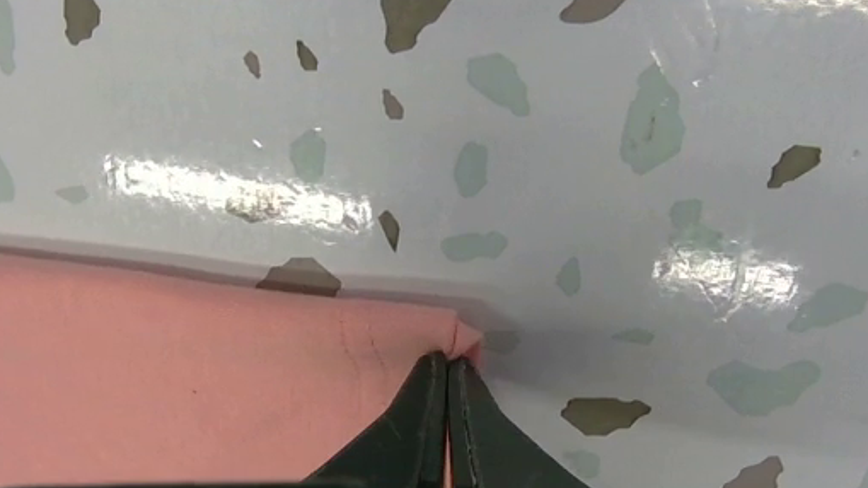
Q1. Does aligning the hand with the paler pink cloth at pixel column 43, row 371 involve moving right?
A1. nope

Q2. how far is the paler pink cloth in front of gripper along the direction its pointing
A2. about 0.015 m

